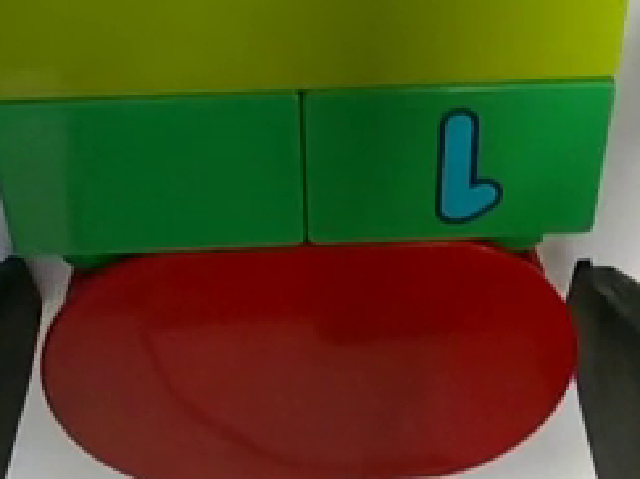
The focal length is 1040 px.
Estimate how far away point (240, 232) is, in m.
0.110
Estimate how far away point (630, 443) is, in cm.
11.8
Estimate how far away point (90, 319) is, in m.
0.116
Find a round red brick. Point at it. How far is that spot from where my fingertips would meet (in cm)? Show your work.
Where the fingertips would meet: at (297, 287), depth ≈ 14.9 cm
Round red brick: at (312, 369), depth ≈ 12.1 cm
Forward = object depth − fingertip depth = 12.1 − 14.9 = -2.8 cm
Right of the fingertips ≈ 0.3 cm
Down from the fingertips ≈ 0.6 cm
Distance = √(forward² + right² + down²) = √((-2.8)² + 0.3² + 0.6²) = 2.9 cm
